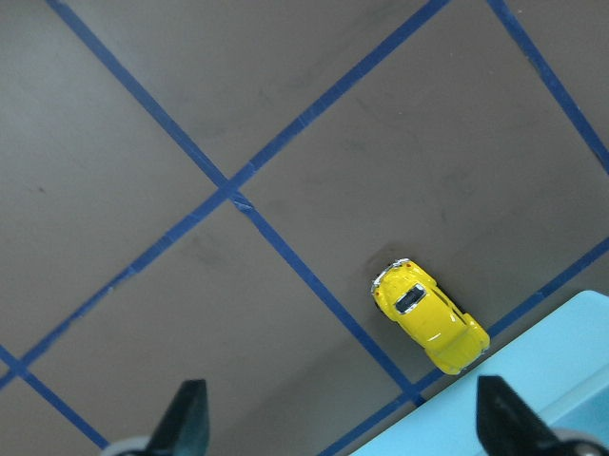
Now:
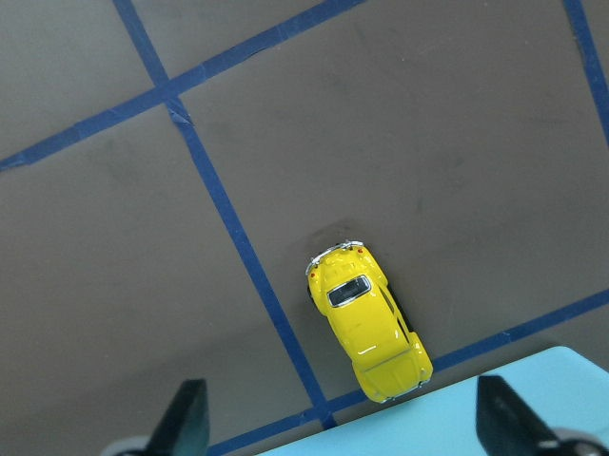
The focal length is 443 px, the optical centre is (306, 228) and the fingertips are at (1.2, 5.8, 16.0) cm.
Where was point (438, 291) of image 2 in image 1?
[476, 276]
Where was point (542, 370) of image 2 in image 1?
[575, 314]
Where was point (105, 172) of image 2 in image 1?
[197, 262]
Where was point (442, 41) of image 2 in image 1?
[426, 91]
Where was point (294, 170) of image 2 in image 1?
[340, 218]
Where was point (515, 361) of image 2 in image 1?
[552, 312]
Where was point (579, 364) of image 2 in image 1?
[604, 302]
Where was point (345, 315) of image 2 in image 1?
[412, 317]
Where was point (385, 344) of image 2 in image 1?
[448, 330]
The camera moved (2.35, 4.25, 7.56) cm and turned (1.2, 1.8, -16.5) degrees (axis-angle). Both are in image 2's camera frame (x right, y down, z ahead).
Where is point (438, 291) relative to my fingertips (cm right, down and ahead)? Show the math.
Match in image 1: (476, 276)
Lens distortion: small
Corrected for the turn = (476, 276) rotated by (-1.2, -1.8, 16.5) degrees = (439, 329)
Parallax in y = 329 - 291 = 38 px
Pixels from centre = 329 - 228 = 101 px
Depth = (focal length · move down - pixels from centre · move ahead) / parallax = (443 · 4.25 - 101 · 7.56) / 38 = (1882.75 - 763.56) / 38 = 1119.19 / 38 = 29.5 cm
Right of the camera = (x - centre x) · depth / focal length = (438 - 306) · 29.5 / 443 = 8.8 cm
Down from the camera = (y - centre y) · depth / focal length = (291 - 228) · 29.5 / 443 = 4.2 cm
Offset = (right, down, depth) - fingertips = (8.8, 4.2, 29.5) - (1.2, 5.8, 16.0) = (7.6, -1.6, 13.5) cm
If I closed now, would that point be between the fingertips? no
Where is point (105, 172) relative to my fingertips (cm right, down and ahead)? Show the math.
Match in image 1: (197, 262)
Lens distortion: small
Corrected for the turn = (197, 262) rotated by (-1.2, -1.8, 16.5) degrees = (176, 237)
Parallax in x = 176 - 105 = 71 px
Pixels from centre = 176 - 306 = -130 px
Depth = (focal length · move right - pixels from centre · move ahead) / parallax = (443 · 2.35 - (-130) · 7.56) / 71 = (1041.05 - (-982.8)) / 71 = 2023.85 / 71 = 28.5 cm
Right of the camera = (x - centre x) · depth / focal length = (105 - 306) · 28.5 / 443 = -12.9 cm
Down from the camera = (y - centre y) · depth / focal length = (172 - 228) · 28.5 / 443 = -3.6 cm
Offset = (right, down, depth) - fingertips = (-12.9, -3.6, 28.5) - (1.2, 5.8, 16.0) = (-14.1, -9.4, 12.5) cm
If I closed now, would that point be between the fingertips? no
